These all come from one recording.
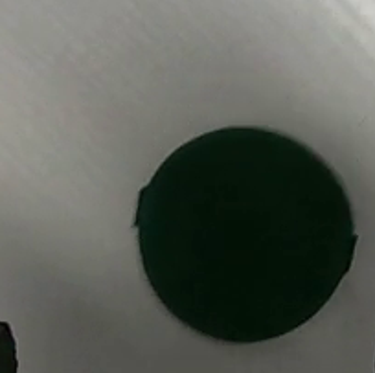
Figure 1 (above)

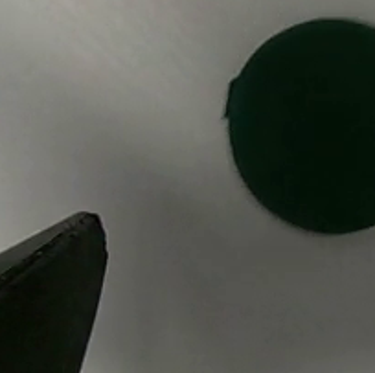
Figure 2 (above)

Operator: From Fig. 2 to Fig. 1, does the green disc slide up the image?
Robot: no
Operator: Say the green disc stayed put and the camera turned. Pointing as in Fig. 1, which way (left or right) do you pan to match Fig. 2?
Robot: left
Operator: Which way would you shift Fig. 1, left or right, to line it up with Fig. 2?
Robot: right
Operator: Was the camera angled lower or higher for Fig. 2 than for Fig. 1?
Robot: lower
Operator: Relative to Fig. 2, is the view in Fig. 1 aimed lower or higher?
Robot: higher
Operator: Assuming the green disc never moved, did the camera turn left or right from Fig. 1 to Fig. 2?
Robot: left
